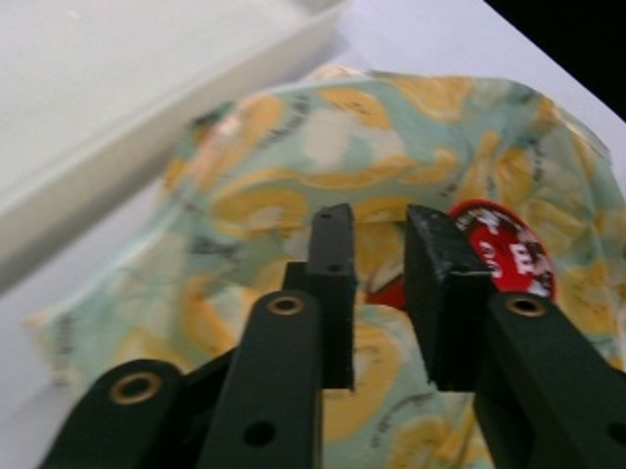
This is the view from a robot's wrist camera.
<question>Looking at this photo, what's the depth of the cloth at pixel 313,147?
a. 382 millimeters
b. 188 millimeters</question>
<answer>b</answer>
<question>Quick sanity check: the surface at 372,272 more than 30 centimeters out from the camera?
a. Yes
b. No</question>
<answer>b</answer>
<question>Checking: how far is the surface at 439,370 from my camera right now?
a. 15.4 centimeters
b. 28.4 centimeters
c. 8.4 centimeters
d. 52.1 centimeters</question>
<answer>c</answer>
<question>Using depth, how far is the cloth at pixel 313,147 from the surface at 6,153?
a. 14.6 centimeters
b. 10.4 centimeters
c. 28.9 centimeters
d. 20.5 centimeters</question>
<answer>a</answer>
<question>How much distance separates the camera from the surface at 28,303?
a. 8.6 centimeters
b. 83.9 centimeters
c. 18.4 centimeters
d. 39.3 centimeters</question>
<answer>c</answer>
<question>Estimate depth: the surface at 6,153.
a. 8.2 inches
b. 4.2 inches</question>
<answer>a</answer>
